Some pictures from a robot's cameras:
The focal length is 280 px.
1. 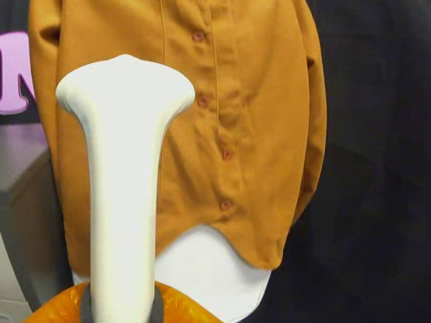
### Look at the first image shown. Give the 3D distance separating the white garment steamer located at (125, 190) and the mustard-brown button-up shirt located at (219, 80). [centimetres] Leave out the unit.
30.4

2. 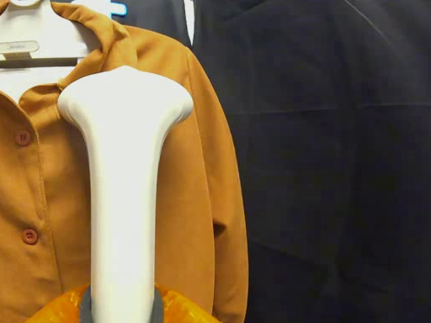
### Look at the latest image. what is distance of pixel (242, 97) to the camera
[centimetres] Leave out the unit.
86.7

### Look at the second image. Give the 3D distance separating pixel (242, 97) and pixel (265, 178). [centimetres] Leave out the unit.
30.4

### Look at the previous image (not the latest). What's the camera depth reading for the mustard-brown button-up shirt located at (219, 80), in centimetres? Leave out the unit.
37.6

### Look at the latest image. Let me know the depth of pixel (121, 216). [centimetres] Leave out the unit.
11.1

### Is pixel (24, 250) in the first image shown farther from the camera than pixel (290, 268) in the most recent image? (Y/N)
N

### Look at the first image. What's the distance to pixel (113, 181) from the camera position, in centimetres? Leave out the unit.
11.2

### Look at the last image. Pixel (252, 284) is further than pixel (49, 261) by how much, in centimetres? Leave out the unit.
55.0

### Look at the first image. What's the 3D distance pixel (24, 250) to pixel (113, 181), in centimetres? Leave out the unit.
17.8

